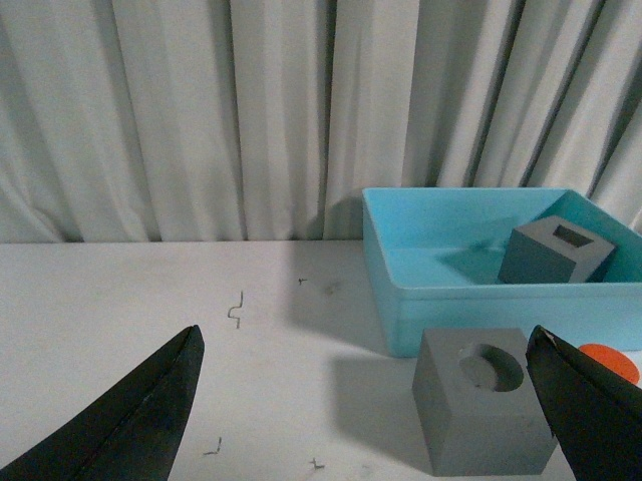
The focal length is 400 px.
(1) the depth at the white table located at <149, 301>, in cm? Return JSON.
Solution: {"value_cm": 51.3}
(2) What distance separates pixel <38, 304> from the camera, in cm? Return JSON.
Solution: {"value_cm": 50.5}
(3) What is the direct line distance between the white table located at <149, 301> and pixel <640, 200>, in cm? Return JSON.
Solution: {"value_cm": 74.4}
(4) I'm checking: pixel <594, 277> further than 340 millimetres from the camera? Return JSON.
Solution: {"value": true}
